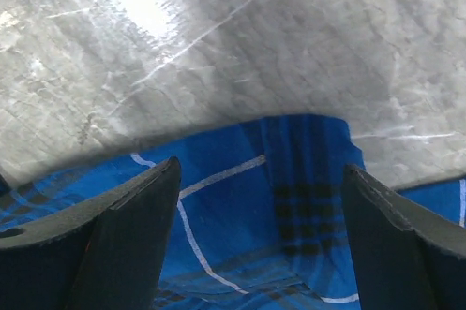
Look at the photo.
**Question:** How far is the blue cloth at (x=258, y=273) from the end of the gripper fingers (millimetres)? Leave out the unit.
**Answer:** 73

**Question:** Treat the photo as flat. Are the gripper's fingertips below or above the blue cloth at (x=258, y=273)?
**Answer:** above

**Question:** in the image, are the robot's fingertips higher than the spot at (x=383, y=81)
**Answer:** no

